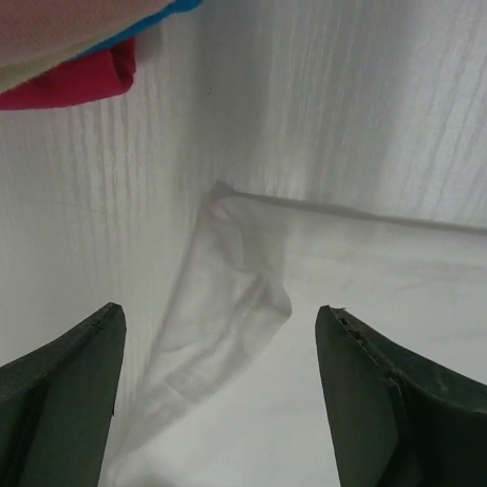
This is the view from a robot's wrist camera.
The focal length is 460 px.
Question: hand lined up w/ the cloth at 91,78 to within 30 mm?
[a] Yes
[b] No
Answer: [b]

Question: Does the TCP fall short of the cloth at 91,78 after 80 mm along its heading?
[a] Yes
[b] No
Answer: [b]

